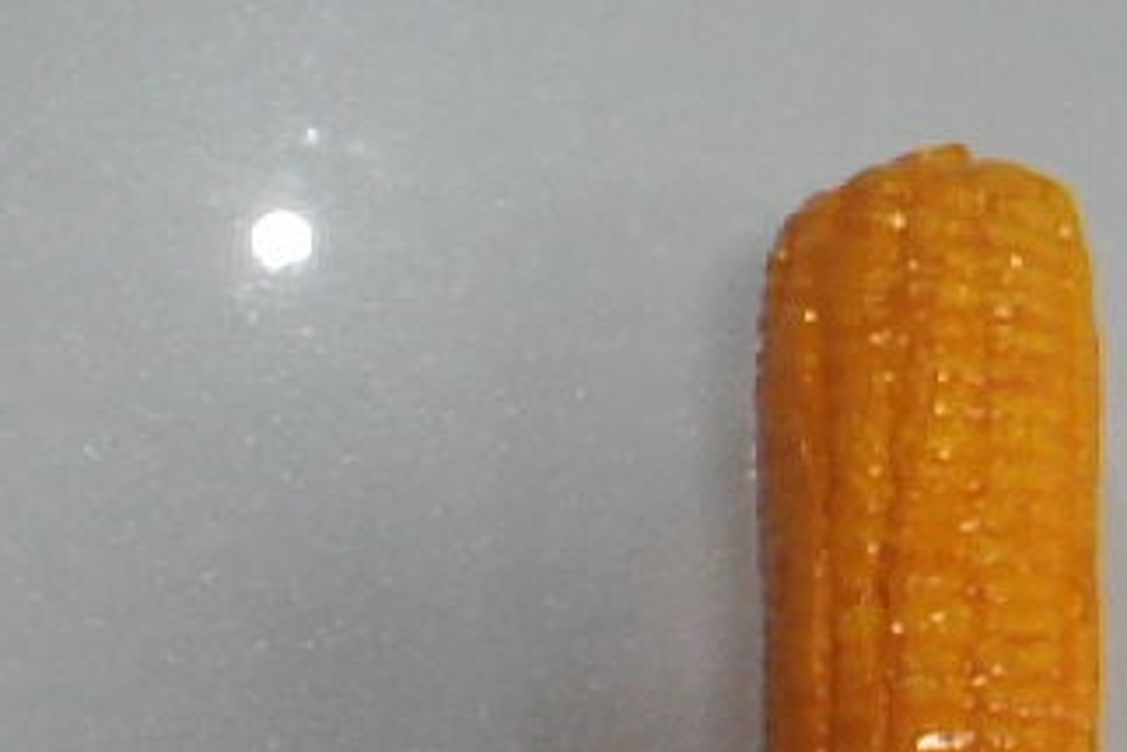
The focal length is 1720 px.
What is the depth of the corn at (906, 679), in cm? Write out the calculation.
Real size ≈ 3.8 cm
Opposite edges: (768, 682), (1097, 677)
Apparent size = √((1097 - 768)² + (682 - 677)²) = 329 px
Depth = focal length · real size / apparent size = 1720 · 3.8 / 329 = 19.9 cm
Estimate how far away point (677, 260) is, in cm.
26.2
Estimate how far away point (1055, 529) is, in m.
0.203
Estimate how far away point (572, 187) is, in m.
0.266
